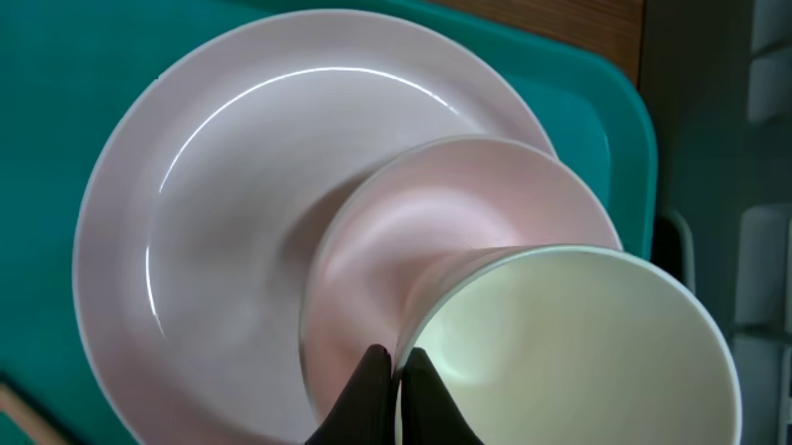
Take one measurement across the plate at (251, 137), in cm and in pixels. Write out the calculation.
Physical size ≈ 17.3 cm
Opposite edges: (109, 398), (429, 31)
Size in pixels = √((429 − 109)² + (398 − 31)²) = 487 px
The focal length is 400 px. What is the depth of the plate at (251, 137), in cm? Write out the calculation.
Distance = focal length × physical size ÷ size in pixels = 400 × 17.3 ÷ 487 = 14.2 cm
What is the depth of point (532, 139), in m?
0.178
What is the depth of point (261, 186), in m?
0.156
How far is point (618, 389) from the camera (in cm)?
11.6
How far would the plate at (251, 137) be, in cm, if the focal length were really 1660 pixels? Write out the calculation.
Distance = focal length × physical size ÷ size in pixels = 1660 × 17.3 ÷ 487 = 59.0 cm
